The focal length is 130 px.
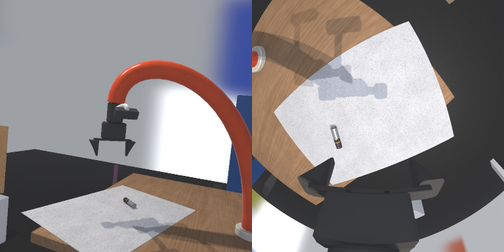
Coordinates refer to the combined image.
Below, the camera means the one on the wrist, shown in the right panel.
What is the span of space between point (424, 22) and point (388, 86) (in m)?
1.122

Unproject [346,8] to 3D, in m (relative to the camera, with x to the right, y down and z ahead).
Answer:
(-0.077, -0.288, 0.217)

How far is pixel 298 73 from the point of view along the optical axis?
0.285 metres

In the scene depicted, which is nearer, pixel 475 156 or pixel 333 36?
pixel 333 36

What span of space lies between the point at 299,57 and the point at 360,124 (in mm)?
255

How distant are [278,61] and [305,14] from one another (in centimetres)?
15.5

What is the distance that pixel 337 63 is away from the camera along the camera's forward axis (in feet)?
0.915

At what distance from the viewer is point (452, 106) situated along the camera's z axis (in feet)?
3.999

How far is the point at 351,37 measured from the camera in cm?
25.2

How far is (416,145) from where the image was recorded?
37.2 cm

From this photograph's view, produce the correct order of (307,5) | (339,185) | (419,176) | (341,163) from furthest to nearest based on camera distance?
(339,185), (341,163), (307,5), (419,176)

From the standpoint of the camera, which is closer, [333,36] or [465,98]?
[333,36]

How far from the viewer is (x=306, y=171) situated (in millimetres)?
434

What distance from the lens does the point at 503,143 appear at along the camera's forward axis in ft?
4.690

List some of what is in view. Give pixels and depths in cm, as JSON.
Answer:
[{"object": "battery", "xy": [336, 137], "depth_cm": 34.4}]

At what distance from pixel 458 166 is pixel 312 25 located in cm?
210.3

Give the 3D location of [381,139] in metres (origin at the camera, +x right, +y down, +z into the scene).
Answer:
(0.010, 0.040, 0.365)

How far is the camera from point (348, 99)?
31.7 cm
